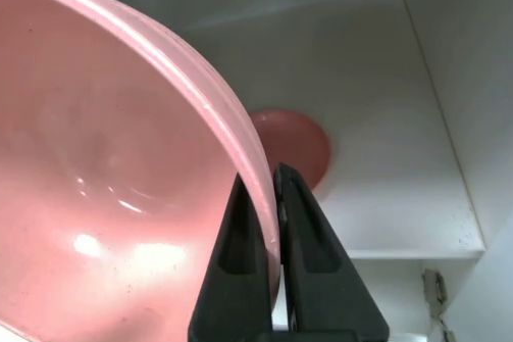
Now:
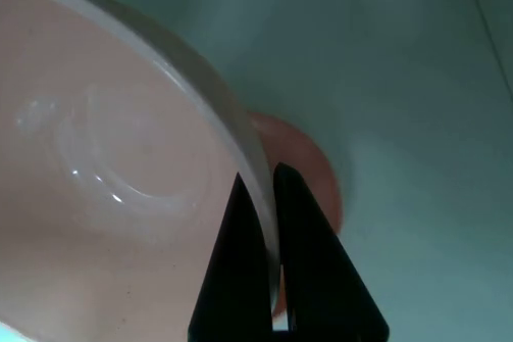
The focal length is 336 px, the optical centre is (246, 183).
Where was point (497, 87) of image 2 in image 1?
[418, 81]
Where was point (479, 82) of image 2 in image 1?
[409, 80]
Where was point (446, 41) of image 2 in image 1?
[392, 59]
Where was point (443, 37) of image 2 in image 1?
[390, 57]
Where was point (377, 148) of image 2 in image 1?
[351, 120]
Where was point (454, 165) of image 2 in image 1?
[393, 123]
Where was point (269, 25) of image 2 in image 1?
[285, 60]
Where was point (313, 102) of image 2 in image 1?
[314, 101]
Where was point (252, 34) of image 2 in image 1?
[274, 67]
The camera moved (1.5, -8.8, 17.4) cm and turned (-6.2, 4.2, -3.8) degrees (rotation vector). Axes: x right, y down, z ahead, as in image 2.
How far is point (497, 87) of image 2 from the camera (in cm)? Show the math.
Same point in image 1: (418, 81)
Lens distortion: small
With the camera's turn undone = (418, 81) rotated by (6.2, -4.2, 3.8) degrees = (401, 55)
Shift in x = 401 - 497 = -96 px
Pixels from centre = 401 - 246 = 155 px
Depth = (focal length * move right - pixels from centre * move ahead) / shift = (336 * 1.5 - 155 * 17.4) / (-96) = (504 - 2697) / (-96) = -2193 / (-96) = 22.8 cm
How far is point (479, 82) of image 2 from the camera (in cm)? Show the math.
Same point in image 1: (409, 80)
Lens distortion: small
With the camera's turn undone = (409, 80) rotated by (6.2, -4.2, 3.8) degrees = (393, 53)
Shift in x = 393 - 479 = -86 px
Pixels from centre = 393 - 246 = 147 px
Depth = (focal length * move right - pixels from centre * move ahead) / shift = (336 * 1.5 - 147 * 17.4) / (-86) = (504 - 2557.8) / (-86) = -2053.8 / (-86) = 23.9 cm
